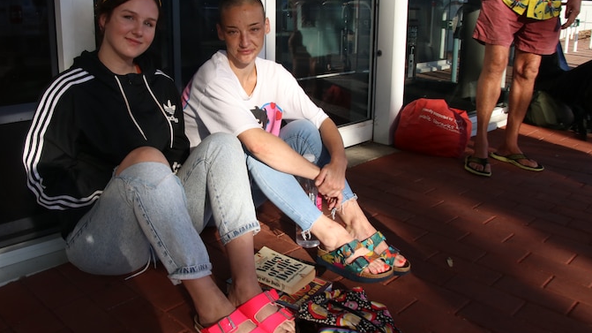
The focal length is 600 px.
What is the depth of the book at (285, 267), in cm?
259.2
